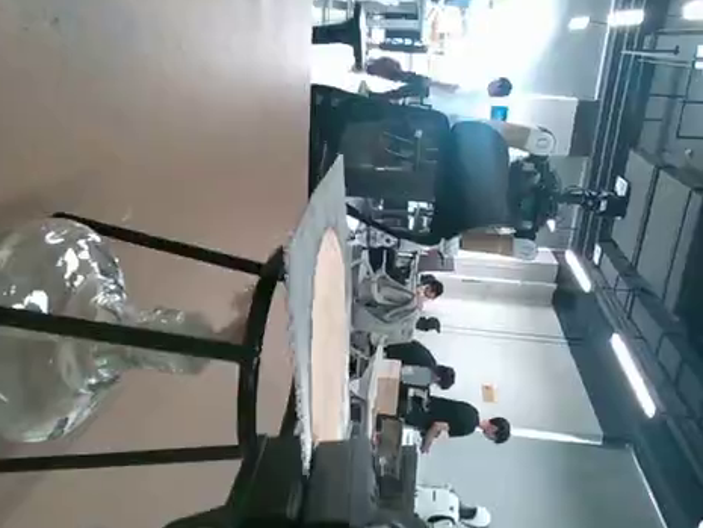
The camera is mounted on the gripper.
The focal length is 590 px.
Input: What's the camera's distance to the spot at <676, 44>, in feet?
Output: Approx. 17.3 feet
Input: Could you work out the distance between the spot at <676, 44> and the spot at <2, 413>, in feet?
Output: Approx. 20.5 feet
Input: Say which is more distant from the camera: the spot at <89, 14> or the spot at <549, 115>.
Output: The spot at <549, 115>
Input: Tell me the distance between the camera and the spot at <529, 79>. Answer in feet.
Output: Approx. 18.6 feet
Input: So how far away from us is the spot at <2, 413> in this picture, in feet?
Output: Approx. 0.6 feet
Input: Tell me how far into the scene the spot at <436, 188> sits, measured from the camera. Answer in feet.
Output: Approx. 6.0 feet
